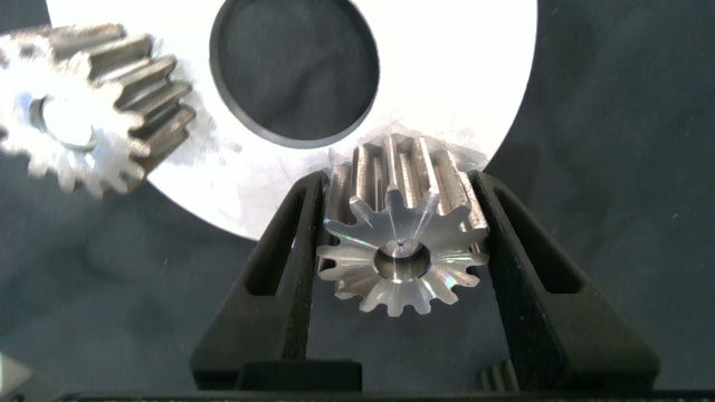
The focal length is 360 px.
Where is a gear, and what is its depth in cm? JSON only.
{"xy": [95, 118], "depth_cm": 8.9}
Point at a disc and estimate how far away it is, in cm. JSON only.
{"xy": [455, 44], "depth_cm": 10.2}
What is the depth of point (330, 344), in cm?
19.0
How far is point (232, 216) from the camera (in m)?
0.139
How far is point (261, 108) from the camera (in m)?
0.123
